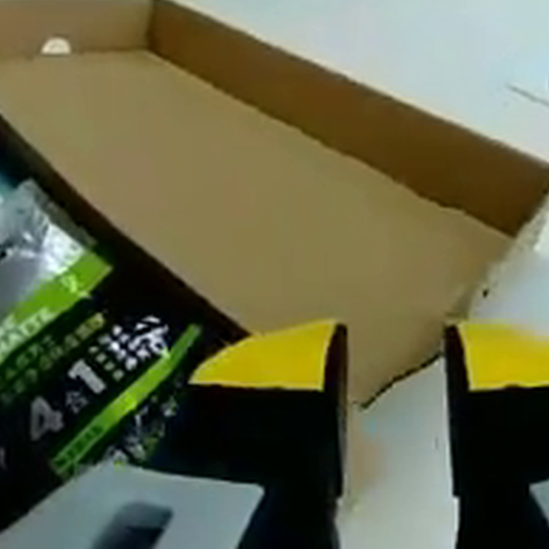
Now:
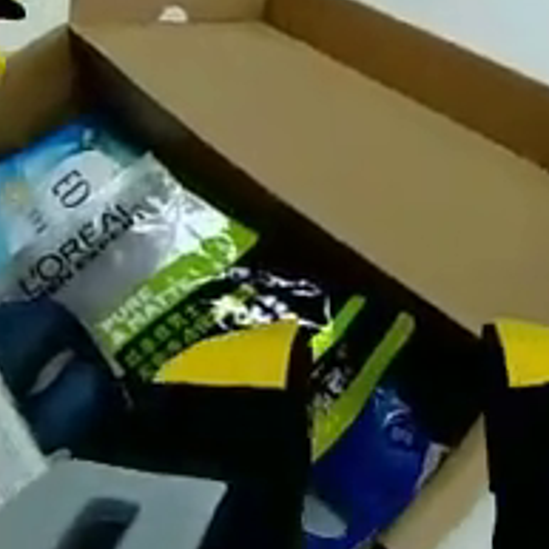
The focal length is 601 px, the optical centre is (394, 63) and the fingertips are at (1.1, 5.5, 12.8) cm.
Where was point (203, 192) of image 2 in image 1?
[69, 224]
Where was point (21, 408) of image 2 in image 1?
out of view
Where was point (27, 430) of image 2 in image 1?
out of view
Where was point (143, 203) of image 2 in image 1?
[17, 235]
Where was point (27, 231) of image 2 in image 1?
out of view
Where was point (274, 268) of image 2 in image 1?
[121, 300]
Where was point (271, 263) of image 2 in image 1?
[119, 294]
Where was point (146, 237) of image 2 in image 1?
[17, 268]
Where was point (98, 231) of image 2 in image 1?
out of view
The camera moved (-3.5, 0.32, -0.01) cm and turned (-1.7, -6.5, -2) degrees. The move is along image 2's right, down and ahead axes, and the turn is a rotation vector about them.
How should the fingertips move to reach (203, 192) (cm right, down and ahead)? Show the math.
Same point in image 1: (69, 224)
Lens distortion: too large to triangulate
Depth by eye ≈ 24.0 cm
Right of the camera ≈ -8.0 cm
Down from the camera ≈ 5.4 cm
Offset = (right, down, depth) - fingertips = (-8.0, 5.4, 24.0) - (1.1, 5.5, 12.8) = (-9.1, -0.1, 11.2) cm
Between the fingers? no
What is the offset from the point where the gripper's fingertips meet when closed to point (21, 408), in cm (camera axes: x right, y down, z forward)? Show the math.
Same point in image 1: out of view, so can't triangulate
Depth by eye ≈ 15.3 cm
Right of the camera ≈ -12.9 cm
Down from the camera ≈ 12.0 cm
Offset = (right, down, depth) - fingertips = (-12.9, 12.0, 15.3) - (1.1, 5.5, 12.8) = (-14.0, 6.5, 2.5) cm
Between the fingers? no
